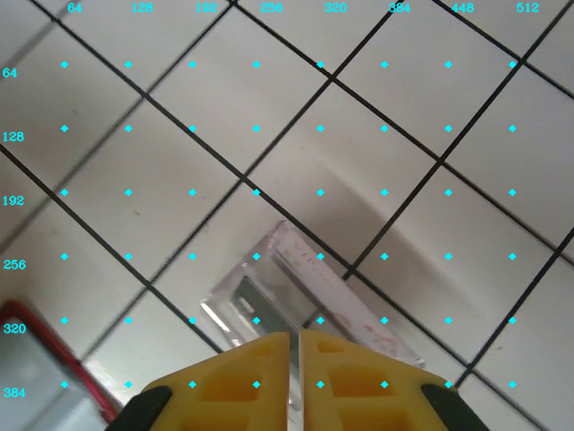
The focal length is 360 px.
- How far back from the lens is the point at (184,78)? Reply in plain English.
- Estimated at 267 mm.
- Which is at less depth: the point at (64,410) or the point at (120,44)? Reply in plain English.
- The point at (64,410) sits closer.
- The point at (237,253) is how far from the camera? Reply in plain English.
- Its depth is about 247 mm.
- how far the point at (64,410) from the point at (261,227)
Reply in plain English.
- It comes to 176 mm.
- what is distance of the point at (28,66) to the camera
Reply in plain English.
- Maybe 272 mm.
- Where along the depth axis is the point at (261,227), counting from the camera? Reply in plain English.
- I'd estimate 249 mm.
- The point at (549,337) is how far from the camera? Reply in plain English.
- Roughly 232 mm.
